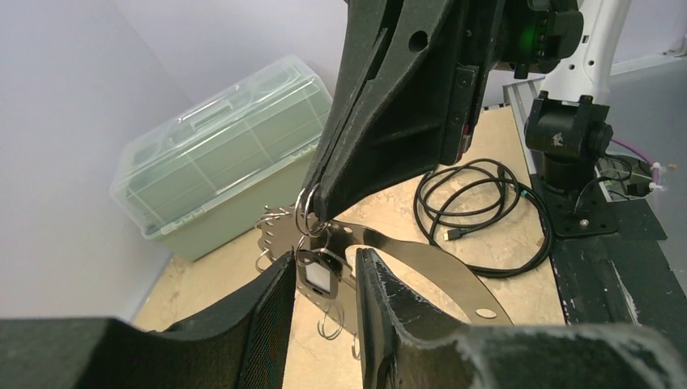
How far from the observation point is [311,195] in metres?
0.137

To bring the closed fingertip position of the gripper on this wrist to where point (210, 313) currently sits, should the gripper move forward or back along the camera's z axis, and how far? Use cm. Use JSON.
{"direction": "back", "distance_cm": 6.7}

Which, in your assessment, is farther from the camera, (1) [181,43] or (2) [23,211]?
(1) [181,43]

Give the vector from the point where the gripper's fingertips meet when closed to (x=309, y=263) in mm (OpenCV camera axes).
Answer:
(-9, 4, 2)

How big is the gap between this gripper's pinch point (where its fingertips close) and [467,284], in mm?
74

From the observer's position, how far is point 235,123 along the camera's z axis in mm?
575

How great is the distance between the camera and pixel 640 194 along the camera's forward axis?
45.1cm

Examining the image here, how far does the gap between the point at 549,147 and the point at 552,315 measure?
200mm

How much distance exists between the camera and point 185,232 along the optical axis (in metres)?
0.636

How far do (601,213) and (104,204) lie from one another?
0.827 meters

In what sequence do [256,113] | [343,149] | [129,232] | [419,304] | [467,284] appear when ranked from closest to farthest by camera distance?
[419,304] < [343,149] < [467,284] < [256,113] < [129,232]

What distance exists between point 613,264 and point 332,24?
61.5 centimetres

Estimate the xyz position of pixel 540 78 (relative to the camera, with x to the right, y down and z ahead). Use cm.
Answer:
(39.3, -24.4, 70.7)

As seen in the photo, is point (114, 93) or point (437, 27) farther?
point (114, 93)

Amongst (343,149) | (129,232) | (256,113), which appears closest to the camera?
(343,149)

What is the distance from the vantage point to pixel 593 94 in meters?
0.387

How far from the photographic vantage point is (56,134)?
1.979 ft

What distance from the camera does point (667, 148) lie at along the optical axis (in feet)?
1.580

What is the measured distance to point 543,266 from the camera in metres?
0.441

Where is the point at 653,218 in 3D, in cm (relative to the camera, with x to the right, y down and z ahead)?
(37.5, 2.6, 42.4)

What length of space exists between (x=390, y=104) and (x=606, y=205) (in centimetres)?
45.1

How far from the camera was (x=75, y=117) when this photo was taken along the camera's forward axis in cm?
63.7

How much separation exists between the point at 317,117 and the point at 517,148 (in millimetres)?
350

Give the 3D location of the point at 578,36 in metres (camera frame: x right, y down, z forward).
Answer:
(0.163, -0.114, 0.245)

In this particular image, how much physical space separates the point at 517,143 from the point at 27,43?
854 millimetres

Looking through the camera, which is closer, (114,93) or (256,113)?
(256,113)

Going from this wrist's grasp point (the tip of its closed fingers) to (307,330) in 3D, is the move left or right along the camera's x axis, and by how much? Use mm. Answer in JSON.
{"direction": "left", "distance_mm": 52}
